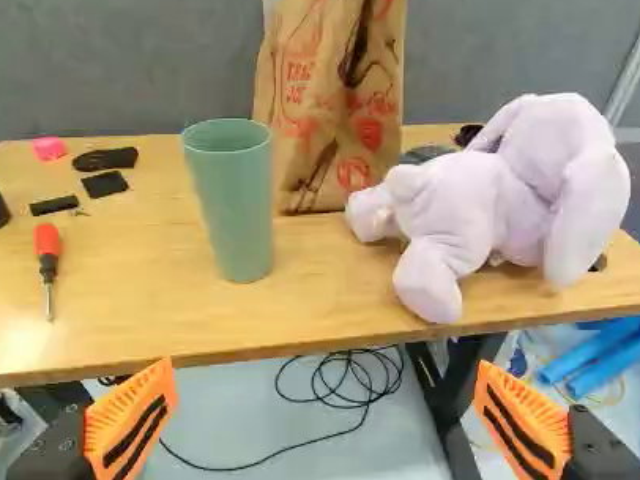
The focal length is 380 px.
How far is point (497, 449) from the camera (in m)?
1.039
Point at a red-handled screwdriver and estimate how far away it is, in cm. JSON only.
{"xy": [46, 236], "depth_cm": 48.7}
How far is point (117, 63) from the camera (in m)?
0.739
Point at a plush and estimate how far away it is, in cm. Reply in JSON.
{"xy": [536, 191], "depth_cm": 41.4}
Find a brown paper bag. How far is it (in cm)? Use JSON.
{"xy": [333, 46], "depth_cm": 44.0}
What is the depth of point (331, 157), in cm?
54.8
